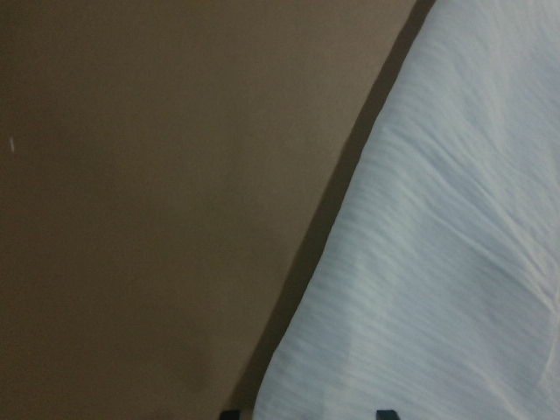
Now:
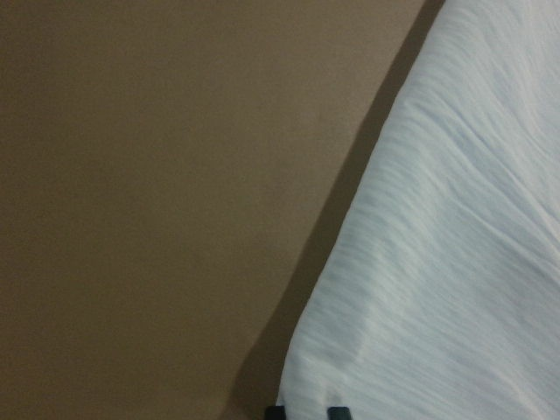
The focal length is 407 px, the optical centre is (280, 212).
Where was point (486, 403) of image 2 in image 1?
[460, 392]
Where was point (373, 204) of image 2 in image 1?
[355, 220]
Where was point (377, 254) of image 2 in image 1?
[361, 264]
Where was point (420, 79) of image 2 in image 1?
[396, 107]
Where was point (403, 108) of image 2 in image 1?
[381, 132]
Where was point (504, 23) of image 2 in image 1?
[472, 51]
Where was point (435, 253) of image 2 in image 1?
[413, 261]
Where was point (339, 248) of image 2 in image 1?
[327, 260]
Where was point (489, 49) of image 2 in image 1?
[459, 76]
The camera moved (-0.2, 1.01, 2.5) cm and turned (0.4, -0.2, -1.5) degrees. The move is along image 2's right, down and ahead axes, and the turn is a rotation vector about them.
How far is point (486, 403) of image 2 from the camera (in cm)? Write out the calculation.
Match in image 1: (460, 392)
Lens distortion: small
With the camera's turn undone = (460, 392) rotated by (-0.4, 0.2, 1.5) degrees = (457, 400)
Parallax in x = 457 − 486 = -29 px
Pixels from centre = 457 − 280 = 177 px
Depth = (focal length × move right − pixels from centre × move ahead) ÷ parallax = (407 × (-0.2) − 177 × 2.5) ÷ (-29) = (-81.4 − 442.5) ÷ (-29) = -523.9 ÷ (-29) = 18.1 cm
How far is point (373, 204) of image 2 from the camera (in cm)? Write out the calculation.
Match in image 1: (355, 220)
Lens distortion: small
With the camera's turn undone = (355, 220) rotated by (-0.4, 0.2, 1.5) degrees = (356, 225)
Parallax in y = 225 − 204 = 21 px
Pixels from centre = 225 − 212 = 13 px
Depth = (focal length × move down − pixels from centre × move ahead) ÷ parallax = (407 × 1.01 − 13 × 2.5) ÷ 21 = (411.07 − 32.5) ÷ 21 = 378.57 ÷ 21 = 18.0 cm
